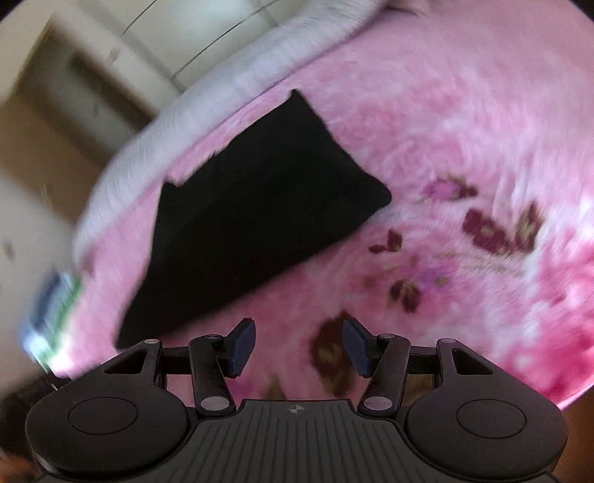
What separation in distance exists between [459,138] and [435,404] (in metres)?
0.272

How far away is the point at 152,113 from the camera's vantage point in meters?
1.826

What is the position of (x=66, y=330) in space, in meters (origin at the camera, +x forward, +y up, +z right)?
(0.596, -0.218, -0.694)

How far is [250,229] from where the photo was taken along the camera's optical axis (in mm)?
320

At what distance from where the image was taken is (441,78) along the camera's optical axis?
0.982 ft

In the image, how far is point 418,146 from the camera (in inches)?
10.09

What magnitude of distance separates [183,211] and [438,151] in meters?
0.432

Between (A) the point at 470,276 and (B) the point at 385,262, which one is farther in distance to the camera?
(B) the point at 385,262

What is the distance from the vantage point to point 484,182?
190mm

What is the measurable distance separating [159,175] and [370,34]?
0.764 metres

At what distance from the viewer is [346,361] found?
187 millimetres

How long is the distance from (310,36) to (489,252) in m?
0.720

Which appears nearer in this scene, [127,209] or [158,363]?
[158,363]

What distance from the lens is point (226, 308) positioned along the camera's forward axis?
0.940 ft

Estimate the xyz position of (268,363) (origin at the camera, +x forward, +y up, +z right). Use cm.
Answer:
(22.2, -9.0, -2.4)

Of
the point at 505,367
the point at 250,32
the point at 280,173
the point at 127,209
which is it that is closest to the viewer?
the point at 505,367

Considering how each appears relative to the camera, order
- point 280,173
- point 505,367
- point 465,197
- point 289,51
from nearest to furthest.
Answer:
point 505,367
point 465,197
point 280,173
point 289,51

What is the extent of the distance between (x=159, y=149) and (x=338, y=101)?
0.607 meters

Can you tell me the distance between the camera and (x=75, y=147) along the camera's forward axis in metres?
1.752

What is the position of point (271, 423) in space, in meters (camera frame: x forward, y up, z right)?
(0.051, -0.035, -0.005)

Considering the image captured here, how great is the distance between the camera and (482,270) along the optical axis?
160 millimetres

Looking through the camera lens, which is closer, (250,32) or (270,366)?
(270,366)

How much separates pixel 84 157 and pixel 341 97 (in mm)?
2539
